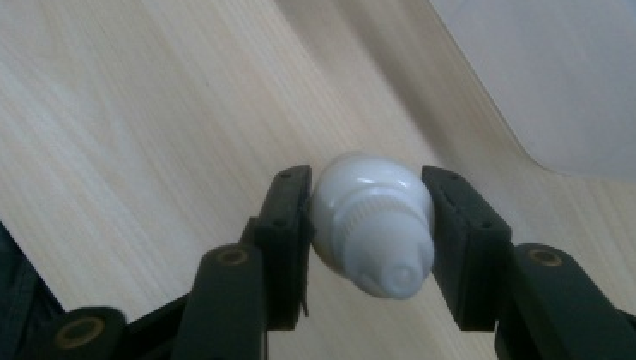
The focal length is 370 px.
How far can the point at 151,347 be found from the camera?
0.06 meters

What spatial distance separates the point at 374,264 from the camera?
7.1 cm

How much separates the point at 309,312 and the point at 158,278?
0.236 feet

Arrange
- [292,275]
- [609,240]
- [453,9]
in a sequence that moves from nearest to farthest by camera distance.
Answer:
1. [292,275]
2. [453,9]
3. [609,240]

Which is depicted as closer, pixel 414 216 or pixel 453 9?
pixel 414 216

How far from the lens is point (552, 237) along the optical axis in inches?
6.78

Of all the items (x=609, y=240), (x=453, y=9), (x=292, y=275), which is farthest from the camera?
(x=609, y=240)

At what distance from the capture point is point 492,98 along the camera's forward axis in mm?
166

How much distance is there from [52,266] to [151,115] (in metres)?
0.08

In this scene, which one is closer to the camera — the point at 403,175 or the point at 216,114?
the point at 403,175

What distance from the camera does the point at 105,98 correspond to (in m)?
0.17

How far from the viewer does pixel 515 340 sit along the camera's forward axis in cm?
6.7

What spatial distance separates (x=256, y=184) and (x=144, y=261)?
63 mm

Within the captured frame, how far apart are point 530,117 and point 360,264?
11.9 cm

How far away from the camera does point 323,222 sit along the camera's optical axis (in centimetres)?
8.7

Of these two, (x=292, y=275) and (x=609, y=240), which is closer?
(x=292, y=275)

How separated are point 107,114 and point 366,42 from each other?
0.12 m

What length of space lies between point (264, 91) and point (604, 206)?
16.7 cm

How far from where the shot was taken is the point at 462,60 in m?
0.17

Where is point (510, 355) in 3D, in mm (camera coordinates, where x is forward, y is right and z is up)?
(67, 35, -32)

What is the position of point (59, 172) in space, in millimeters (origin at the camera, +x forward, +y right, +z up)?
(172, -118, 4)

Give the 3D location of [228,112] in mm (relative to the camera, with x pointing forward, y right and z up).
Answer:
(169, -40, 31)

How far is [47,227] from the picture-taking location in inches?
6.87
